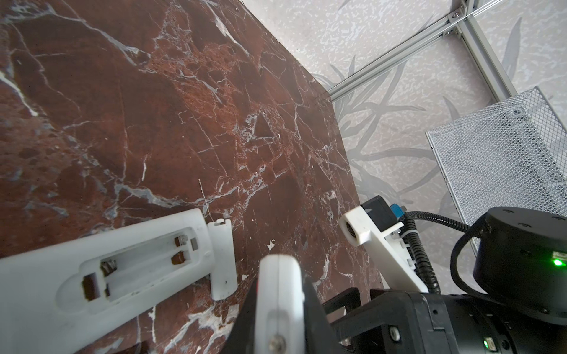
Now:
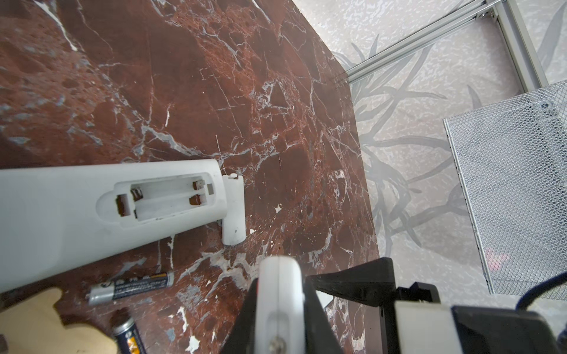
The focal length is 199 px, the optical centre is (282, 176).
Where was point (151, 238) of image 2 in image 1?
[128, 317]
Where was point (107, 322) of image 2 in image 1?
out of view
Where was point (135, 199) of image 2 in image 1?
[107, 274]
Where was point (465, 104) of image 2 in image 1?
[443, 114]
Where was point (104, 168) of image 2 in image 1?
[67, 247]
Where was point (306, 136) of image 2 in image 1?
[294, 162]
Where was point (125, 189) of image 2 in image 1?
[93, 267]
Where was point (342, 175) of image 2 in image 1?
[334, 195]
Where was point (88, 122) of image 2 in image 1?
[51, 193]
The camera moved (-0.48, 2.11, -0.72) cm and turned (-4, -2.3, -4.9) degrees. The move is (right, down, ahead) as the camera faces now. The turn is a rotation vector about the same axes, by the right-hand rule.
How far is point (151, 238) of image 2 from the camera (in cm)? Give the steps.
In image 1: (128, 317)
Lens distortion: small, but non-square pixels can throw off triangulation
Estimated depth ≈ 12.5 cm
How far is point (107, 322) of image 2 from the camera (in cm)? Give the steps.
In image 1: out of view, so can't triangulate
Estimated depth ≈ 11.4 cm
